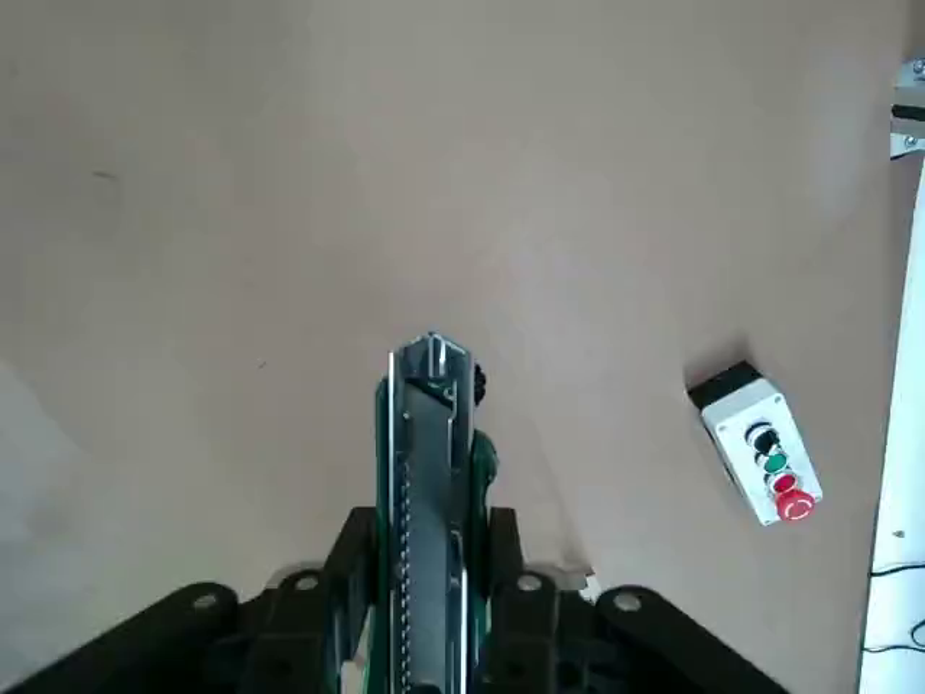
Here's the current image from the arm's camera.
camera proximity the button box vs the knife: The knife
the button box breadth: 7.6 cm
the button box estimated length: 17.7 cm
